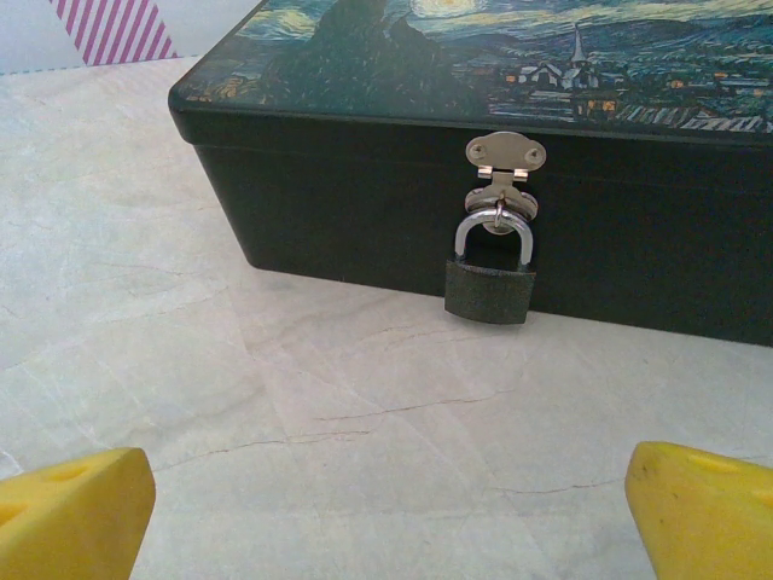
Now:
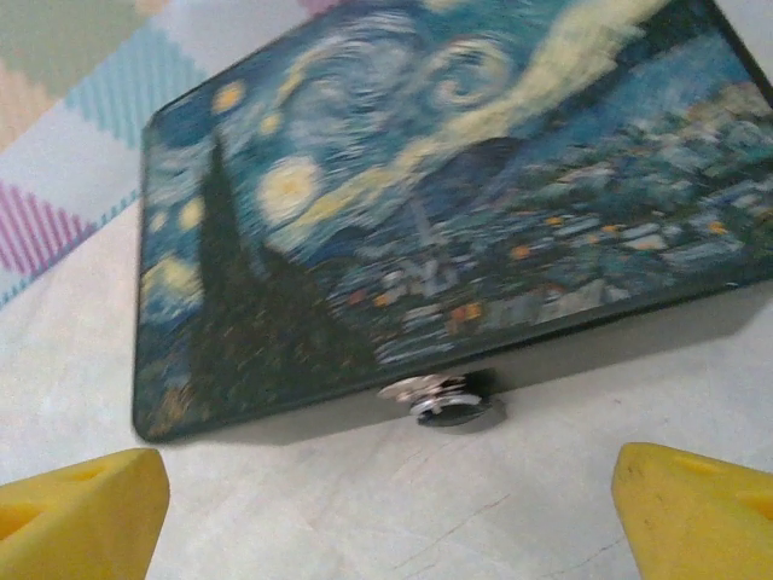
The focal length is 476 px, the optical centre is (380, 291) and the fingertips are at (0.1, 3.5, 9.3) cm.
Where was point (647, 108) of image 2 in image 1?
out of view
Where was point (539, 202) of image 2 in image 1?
[708, 62]
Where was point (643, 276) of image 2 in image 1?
out of view
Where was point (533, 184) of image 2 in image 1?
[707, 52]
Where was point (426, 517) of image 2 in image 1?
[384, 386]
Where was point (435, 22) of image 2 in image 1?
out of view
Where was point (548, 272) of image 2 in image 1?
[702, 101]
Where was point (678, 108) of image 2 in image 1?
out of view
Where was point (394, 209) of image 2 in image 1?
[552, 35]
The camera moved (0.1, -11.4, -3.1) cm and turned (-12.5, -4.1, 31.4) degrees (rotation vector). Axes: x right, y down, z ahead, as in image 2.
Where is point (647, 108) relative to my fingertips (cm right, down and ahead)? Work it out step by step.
In image 1: out of view, so can't triangulate
Depth ≈ 14.0 cm
Right of the camera ≈ 8.0 cm
Down from the camera ≈ -5.5 cm
Offset = (right, down, depth) - fingertips = (8.0, -5.5, 14.0) - (0.1, 3.5, 9.3) = (7.9, -9.0, 4.7) cm
Between the fingers? no
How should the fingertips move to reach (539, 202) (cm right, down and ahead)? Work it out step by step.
In image 1: (708, 62)
Lens distortion: small
Corrected for the turn = (708, 62) rotated by (12.5, 4.1, -31.4) degrees = (585, -290)
Parallax in y = -290 - 202 = -492 px
Pixels from centre = -290 - 291 = -581 px
Depth = (focal length · move down - pixels from centre · move ahead) / parallax = (476 · (-11.4) - (-581) · (-3.1)) / (-492) = (-5426.4 - 1801.1) / (-492) = -7227.5 / (-492) = 14.7 cm
Right of the camera = (x - centre x) · depth / focal length = (539 - 380) · 14.7 / 476 = 4.9 cm
Down from the camera = (y - centre y) · depth / focal length = (202 - 291) · 14.7 / 476 = -2.7 cm
Offset = (right, down, depth) - fingertips = (4.9, -2.7, 14.7) - (0.1, 3.5, 9.3) = (4.8, -6.2, 5.4) cm
Between the fingers? no
